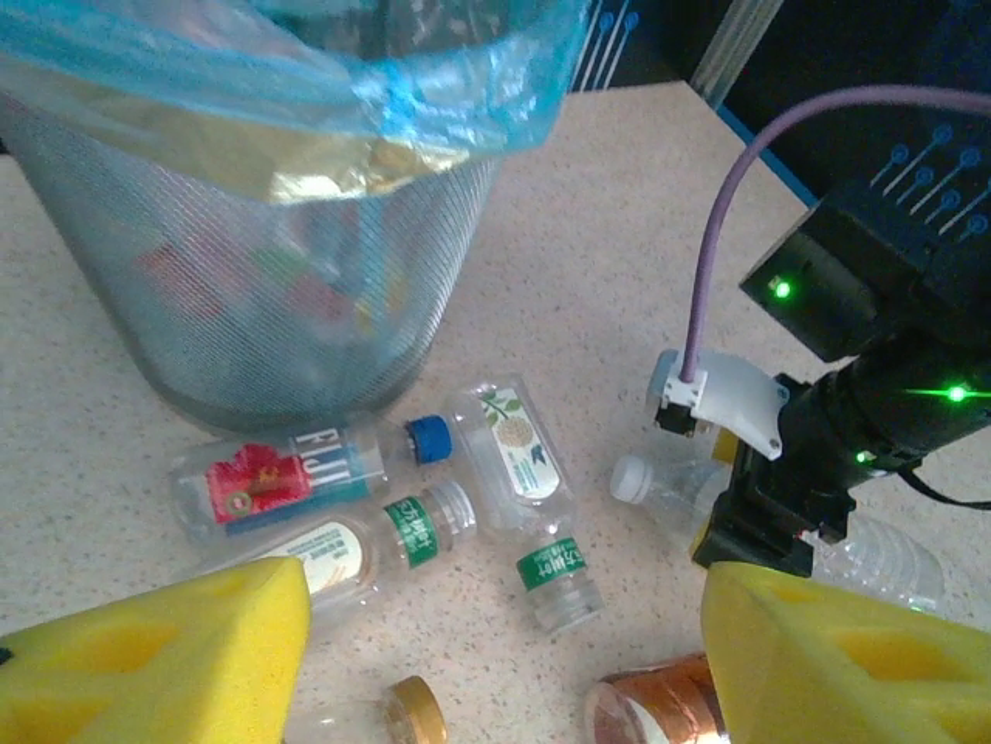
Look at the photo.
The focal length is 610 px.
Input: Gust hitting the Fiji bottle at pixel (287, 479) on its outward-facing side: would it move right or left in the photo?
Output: right
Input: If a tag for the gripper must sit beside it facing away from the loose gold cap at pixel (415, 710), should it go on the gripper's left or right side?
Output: right
